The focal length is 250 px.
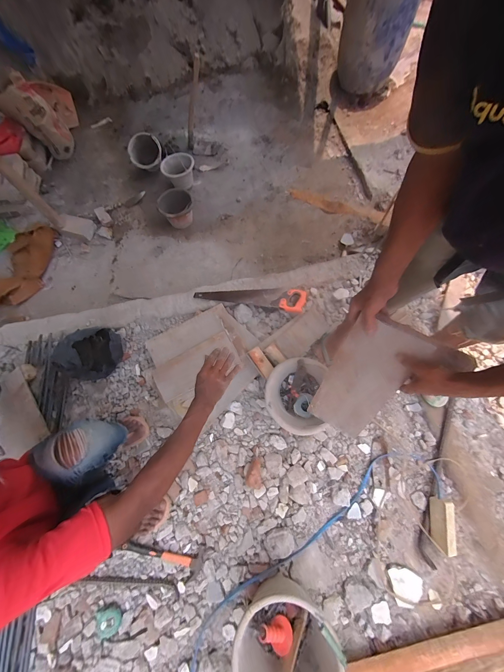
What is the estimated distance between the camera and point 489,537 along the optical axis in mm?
843

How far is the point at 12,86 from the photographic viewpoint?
1514 mm

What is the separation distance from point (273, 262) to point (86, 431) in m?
1.51

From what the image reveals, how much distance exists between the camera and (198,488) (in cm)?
93.2

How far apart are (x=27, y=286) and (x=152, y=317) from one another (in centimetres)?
106.3

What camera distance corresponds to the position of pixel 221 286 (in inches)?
46.54

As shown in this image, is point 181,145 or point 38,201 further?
point 181,145

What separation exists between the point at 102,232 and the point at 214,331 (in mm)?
1359

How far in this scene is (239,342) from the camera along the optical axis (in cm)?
108.2

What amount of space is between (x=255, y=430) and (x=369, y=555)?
555 millimetres

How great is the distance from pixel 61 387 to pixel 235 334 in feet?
2.41

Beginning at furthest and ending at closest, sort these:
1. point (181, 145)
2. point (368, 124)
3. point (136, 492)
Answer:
point (181, 145), point (368, 124), point (136, 492)

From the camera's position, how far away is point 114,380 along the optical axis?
3.486 feet

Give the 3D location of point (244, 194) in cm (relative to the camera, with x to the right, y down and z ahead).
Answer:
(-5.7, -110.0, 197.1)

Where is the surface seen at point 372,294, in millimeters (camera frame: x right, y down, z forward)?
(244, -85, 514)

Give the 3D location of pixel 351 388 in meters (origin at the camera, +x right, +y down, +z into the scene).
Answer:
(0.250, 0.133, 0.638)

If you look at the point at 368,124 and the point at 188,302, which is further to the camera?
the point at 368,124

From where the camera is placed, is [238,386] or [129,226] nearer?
[238,386]

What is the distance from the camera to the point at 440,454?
935 millimetres

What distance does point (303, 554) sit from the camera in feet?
2.85

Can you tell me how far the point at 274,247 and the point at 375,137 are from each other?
3.767 feet

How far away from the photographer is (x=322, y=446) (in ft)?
3.24

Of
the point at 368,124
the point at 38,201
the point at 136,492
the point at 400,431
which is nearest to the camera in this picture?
the point at 136,492
